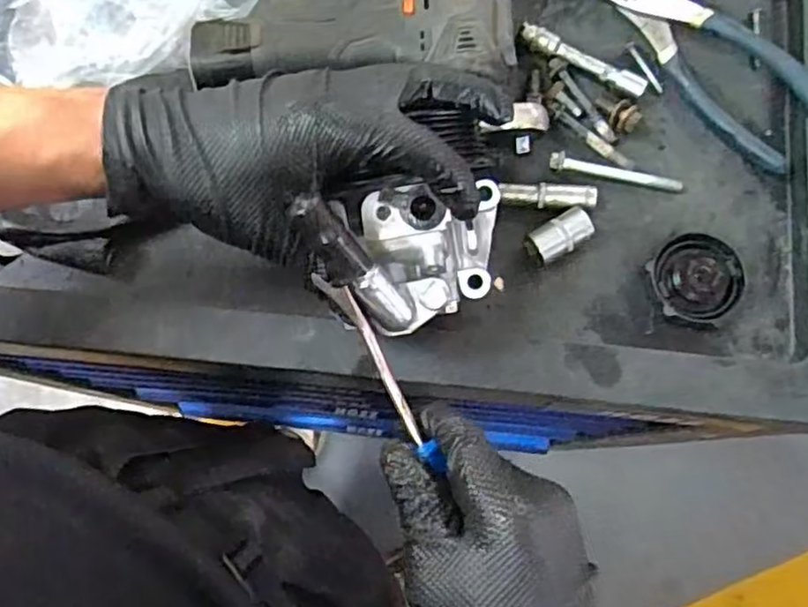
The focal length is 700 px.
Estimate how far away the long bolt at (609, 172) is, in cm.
45.7
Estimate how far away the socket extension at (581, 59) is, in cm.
46.9
